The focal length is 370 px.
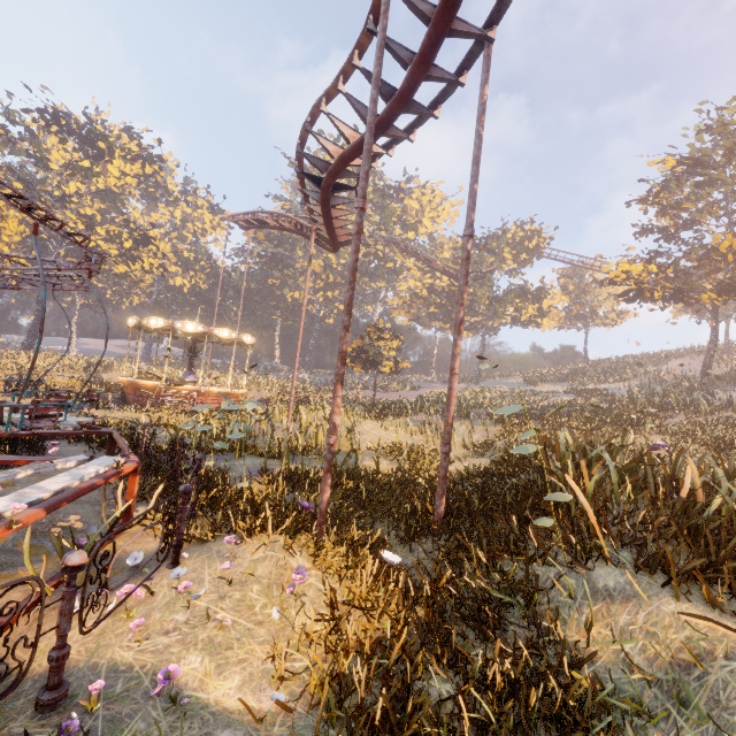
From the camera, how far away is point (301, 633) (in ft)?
12.0

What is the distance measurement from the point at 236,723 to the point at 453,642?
205 centimetres

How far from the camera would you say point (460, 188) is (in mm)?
57406

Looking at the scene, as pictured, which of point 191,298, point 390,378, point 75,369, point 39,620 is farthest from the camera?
point 191,298

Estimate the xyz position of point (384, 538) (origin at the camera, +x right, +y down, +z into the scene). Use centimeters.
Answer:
(27, 280, 604)

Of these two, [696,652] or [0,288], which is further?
[0,288]

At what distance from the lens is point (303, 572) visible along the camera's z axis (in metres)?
4.35

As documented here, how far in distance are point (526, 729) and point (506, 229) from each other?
47.8 meters

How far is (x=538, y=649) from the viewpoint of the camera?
3.39 m

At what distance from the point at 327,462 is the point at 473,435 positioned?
43.2 feet

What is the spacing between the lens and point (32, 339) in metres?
42.1

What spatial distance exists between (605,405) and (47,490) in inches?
1155

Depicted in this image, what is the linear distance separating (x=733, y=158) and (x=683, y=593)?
2502cm

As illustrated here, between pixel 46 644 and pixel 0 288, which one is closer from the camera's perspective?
pixel 46 644

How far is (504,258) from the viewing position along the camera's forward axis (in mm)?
43312

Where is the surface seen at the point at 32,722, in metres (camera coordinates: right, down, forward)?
(-2.62, 2.77, 2.88)

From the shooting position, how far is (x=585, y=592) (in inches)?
150

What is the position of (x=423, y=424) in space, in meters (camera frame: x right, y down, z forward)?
(3.13, 3.20, 20.66)

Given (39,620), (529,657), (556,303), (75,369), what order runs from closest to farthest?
(39,620)
(529,657)
(75,369)
(556,303)

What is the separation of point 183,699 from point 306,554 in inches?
87.0

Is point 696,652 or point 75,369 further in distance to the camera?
point 75,369

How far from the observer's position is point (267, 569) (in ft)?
15.2

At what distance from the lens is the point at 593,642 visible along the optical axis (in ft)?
11.5
